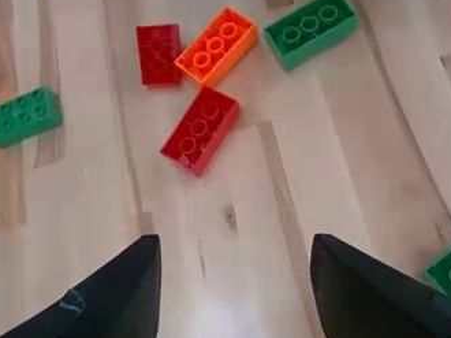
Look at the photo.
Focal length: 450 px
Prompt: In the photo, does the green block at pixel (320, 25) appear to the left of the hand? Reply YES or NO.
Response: NO.

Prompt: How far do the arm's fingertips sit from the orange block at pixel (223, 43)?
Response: About 27.7 centimetres.

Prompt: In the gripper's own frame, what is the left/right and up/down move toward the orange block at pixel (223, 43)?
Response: Right by 0.4 centimetres and up by 3.4 centimetres.

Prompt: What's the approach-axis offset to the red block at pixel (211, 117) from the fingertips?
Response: About 24.0 centimetres.

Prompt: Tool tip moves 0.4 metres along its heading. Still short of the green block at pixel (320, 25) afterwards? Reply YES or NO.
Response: NO.

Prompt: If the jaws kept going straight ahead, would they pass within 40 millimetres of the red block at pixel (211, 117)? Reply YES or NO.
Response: YES.

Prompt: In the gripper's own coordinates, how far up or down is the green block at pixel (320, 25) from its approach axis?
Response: Up by 4.8 centimetres.

